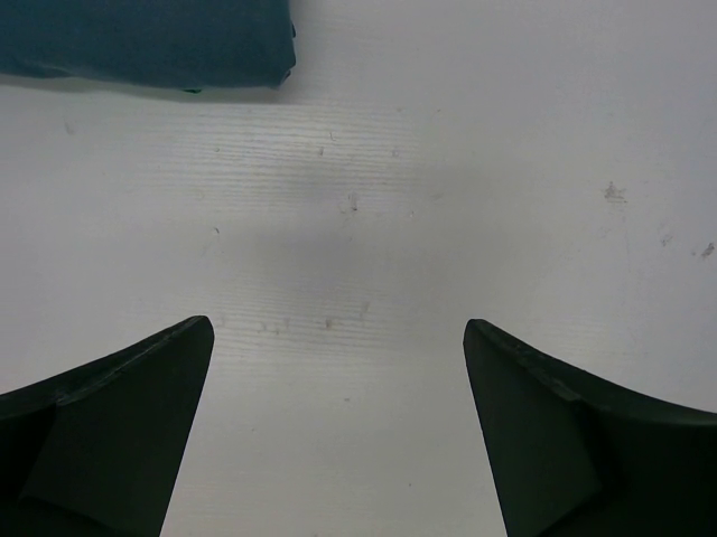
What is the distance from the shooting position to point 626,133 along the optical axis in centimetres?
31.1

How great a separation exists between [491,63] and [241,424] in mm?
316

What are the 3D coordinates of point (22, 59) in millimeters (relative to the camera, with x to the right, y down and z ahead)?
(-170, -111, 223)

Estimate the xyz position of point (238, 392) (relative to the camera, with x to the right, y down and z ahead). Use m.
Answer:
(-0.087, 0.088, 0.328)

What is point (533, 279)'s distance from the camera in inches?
12.92

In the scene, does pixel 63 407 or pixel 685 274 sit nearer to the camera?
pixel 63 407

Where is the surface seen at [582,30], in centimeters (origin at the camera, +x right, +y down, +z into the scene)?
(15.5, -16.7, 29.4)

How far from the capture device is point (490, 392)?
0.124 m

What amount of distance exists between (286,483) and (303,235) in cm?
19.9

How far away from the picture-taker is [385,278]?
0.319 metres

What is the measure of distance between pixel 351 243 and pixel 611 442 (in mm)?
251

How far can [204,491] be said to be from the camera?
34.2cm

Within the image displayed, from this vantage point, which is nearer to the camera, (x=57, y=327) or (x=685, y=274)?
(x=57, y=327)

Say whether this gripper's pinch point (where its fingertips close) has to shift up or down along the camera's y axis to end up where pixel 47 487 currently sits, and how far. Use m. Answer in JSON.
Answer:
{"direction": "down", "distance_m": 0.017}

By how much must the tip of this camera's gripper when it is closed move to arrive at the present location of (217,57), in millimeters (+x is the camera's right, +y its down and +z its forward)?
(-63, -126, 69)

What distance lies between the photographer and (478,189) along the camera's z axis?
31.1 cm

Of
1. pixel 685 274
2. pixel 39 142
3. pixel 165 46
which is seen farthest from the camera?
pixel 685 274

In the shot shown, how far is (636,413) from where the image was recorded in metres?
0.067

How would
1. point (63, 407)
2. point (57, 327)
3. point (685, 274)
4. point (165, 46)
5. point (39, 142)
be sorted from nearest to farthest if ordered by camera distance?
1. point (63, 407)
2. point (165, 46)
3. point (39, 142)
4. point (57, 327)
5. point (685, 274)

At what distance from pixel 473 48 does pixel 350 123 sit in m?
0.096

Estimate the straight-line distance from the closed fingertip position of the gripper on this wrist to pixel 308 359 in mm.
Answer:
185

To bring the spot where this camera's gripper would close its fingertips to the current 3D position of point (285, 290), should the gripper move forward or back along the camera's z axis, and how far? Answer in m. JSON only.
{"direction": "forward", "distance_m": 0.165}

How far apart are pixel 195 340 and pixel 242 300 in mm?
177

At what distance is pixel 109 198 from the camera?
0.292 m

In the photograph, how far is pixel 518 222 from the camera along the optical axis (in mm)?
318

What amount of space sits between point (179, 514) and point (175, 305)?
172 millimetres

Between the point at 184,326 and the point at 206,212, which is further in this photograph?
the point at 206,212
